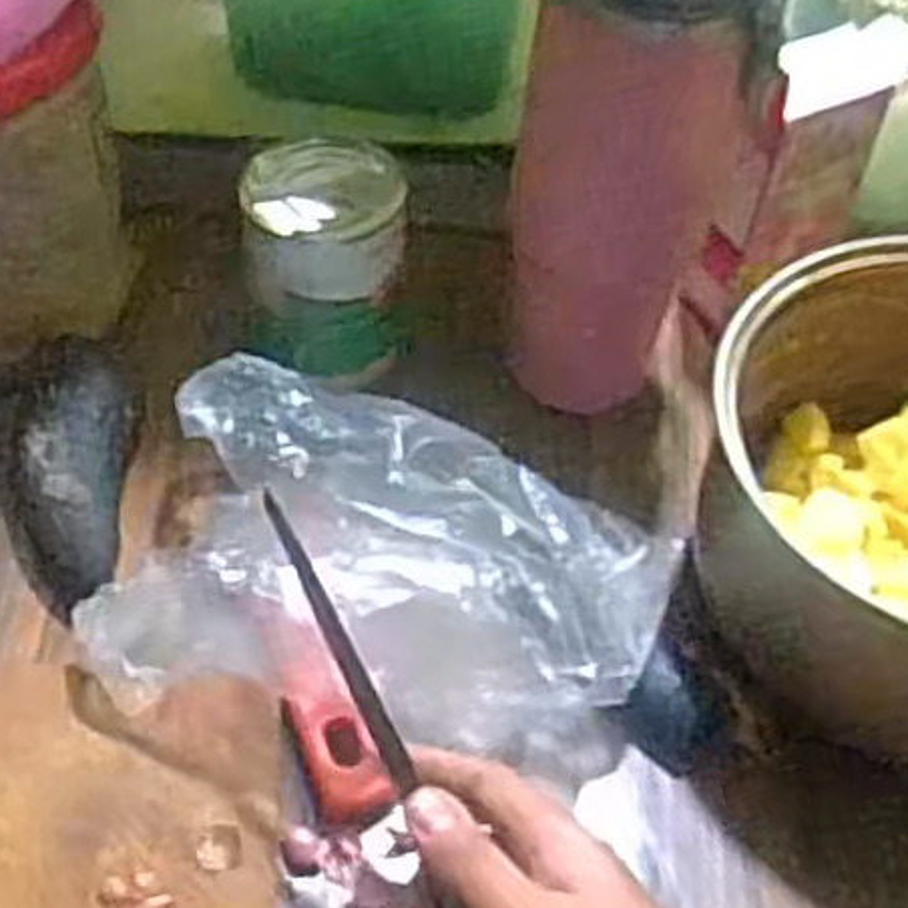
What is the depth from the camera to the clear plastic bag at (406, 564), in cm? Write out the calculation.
Edges: (85, 601), (613, 762)
Real span across the line of sight: about 21.2 cm
Span in pixels = sqrt((613 - 85)^2 + (762 - 601)^2) = 552 px
Focal length: about 1400 px
Distance from the camera = focal length * real span / span in pixels = 1400 * 21.2 / 552 = 53.8 cm
